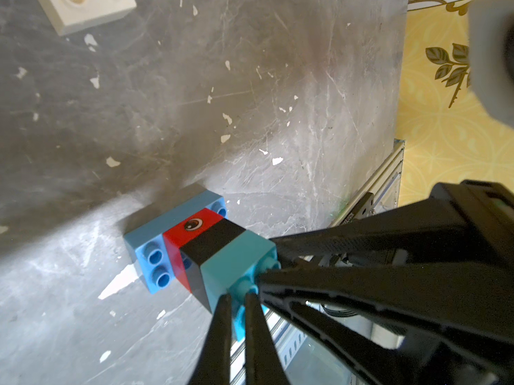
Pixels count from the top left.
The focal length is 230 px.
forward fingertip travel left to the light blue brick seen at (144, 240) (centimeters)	3.8
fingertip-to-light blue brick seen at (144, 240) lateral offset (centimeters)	4.9 to the left
